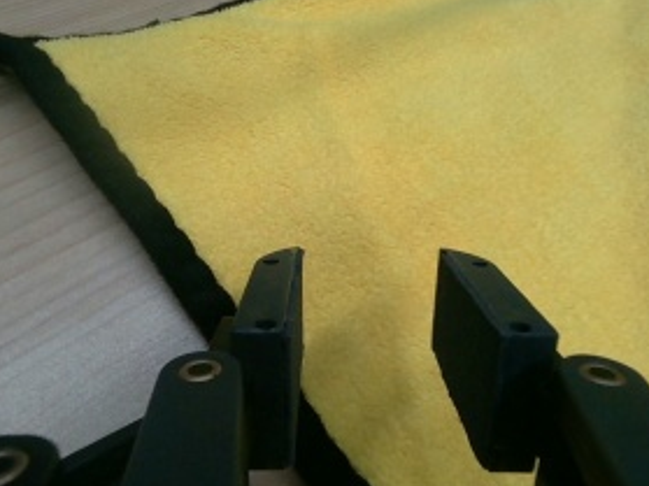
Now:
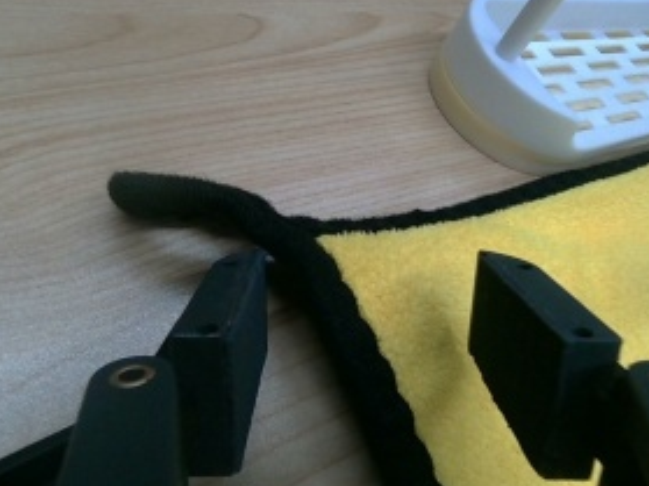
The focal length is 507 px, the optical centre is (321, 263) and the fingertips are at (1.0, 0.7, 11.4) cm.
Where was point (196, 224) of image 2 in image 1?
out of view
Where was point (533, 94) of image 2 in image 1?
out of view
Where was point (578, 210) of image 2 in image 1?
out of view
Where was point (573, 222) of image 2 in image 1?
[306, 8]
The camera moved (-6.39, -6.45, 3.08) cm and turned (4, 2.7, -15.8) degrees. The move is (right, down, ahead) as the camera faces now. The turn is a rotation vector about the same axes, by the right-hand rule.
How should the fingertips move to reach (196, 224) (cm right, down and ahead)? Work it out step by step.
In image 1: out of view, so can't triangulate
Depth ≈ 12.0 cm
Right of the camera = (x - centre x) · depth / focal length = (196 - 321) · 12.0 / 507 = -3.0 cm
Down from the camera = (y - centre y) · depth / focal length = (224 - 263) · 12.0 / 507 = -0.9 cm
From the fingertips = (right, down, depth) - fingertips = (-3.0, -0.9, 12.0) - (1.0, 0.7, 11.4) = (-4.0, -1.6, 0.6) cm
Between the fingers? maybe
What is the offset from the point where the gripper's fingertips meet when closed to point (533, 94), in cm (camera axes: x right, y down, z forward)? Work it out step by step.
In image 1: out of view, so can't triangulate
Depth ≈ 15.0 cm
Right of the camera = (x - centre x) · depth / focal length = (533 - 321) · 15.0 / 507 = 6.3 cm
Down from the camera = (y - centre y) · depth / focal length = (94 - 263) · 15.0 / 507 = -5.0 cm
From the fingertips = (right, down, depth) - fingertips = (6.3, -5.0, 15.0) - (1.0, 0.7, 11.4) = (5.3, -5.7, 3.6) cm
Between the fingers? no
